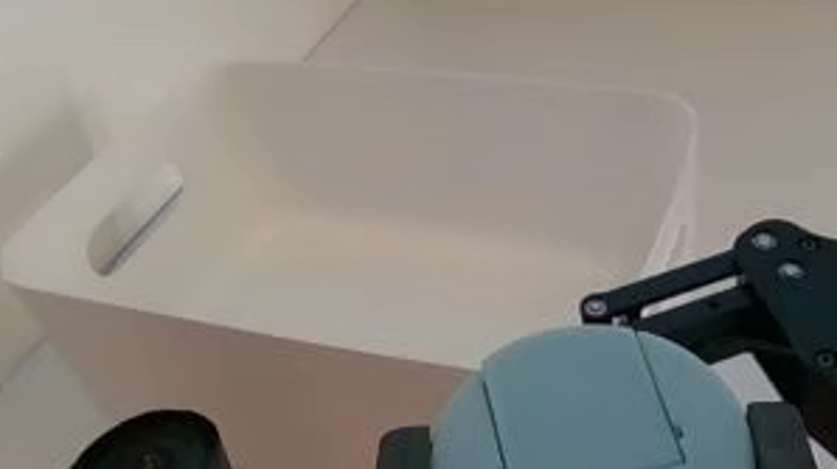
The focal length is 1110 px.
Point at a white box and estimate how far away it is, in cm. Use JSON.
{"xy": [307, 245], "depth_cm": 66.2}
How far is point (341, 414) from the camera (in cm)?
46.1
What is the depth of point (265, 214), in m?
0.674
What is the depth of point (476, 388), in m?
0.179
